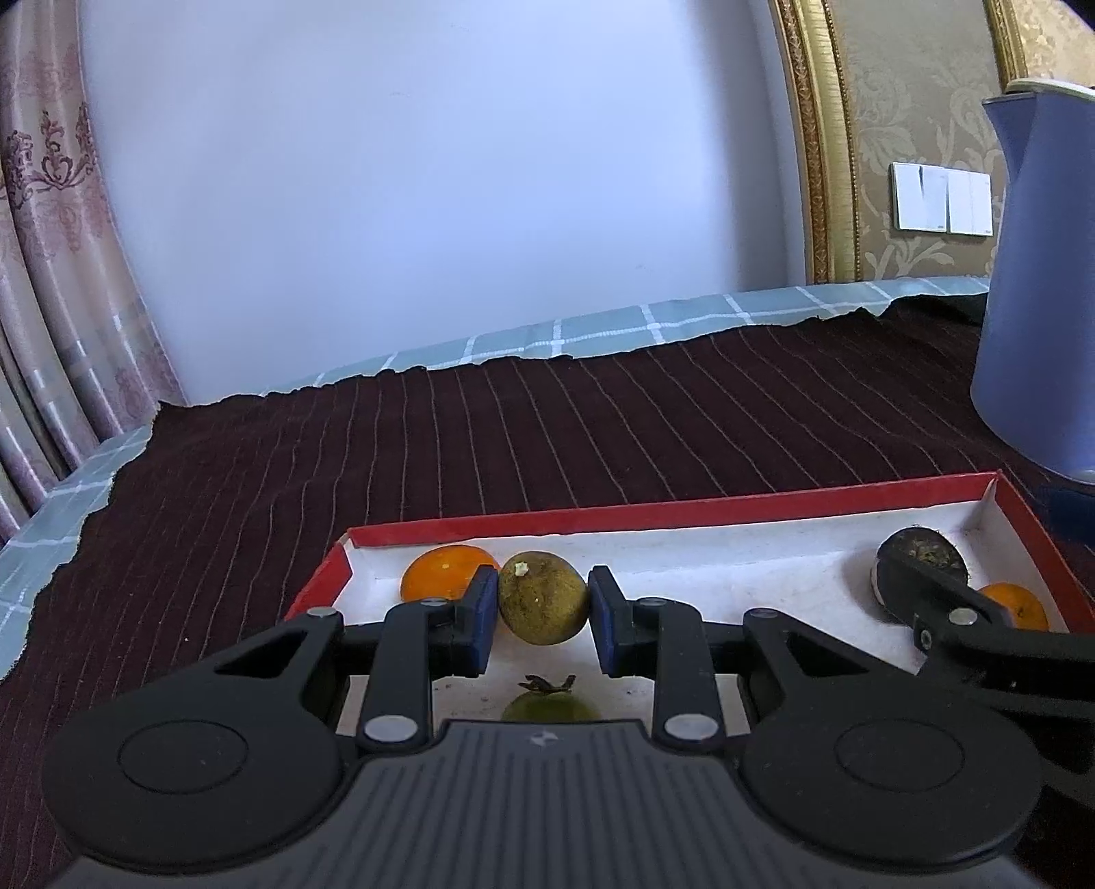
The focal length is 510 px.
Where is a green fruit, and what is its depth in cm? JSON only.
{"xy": [541, 593], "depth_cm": 13.7}
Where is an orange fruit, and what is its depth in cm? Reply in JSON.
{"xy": [443, 572], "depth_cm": 19.9}
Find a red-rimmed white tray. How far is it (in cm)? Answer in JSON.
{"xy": [796, 554], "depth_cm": 19.7}
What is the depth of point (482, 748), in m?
0.057
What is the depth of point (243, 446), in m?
0.420
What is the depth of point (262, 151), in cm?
63.8
